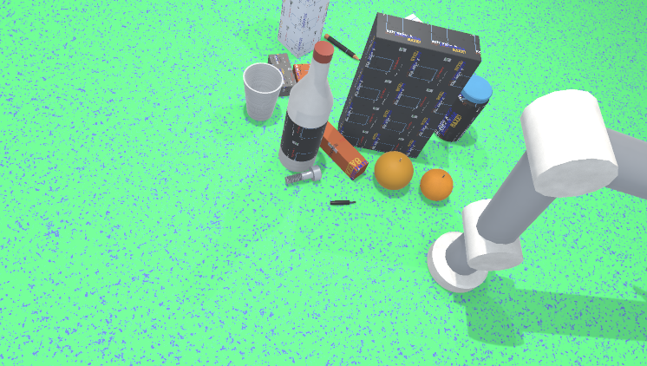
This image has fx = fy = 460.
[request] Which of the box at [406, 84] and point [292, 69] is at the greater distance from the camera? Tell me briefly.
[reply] Point [292, 69] is further.
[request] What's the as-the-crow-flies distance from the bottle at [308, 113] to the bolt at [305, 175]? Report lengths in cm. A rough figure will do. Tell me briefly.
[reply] They're about 17 cm apart.
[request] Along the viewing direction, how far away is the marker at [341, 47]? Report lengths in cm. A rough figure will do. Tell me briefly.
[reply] Looks like 111 cm.
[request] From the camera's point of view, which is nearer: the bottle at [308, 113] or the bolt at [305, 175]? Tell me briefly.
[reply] Pretty sure it's the bottle.
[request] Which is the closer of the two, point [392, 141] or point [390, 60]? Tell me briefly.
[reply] Looks like point [390, 60].
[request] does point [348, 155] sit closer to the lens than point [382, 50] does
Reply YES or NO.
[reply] NO
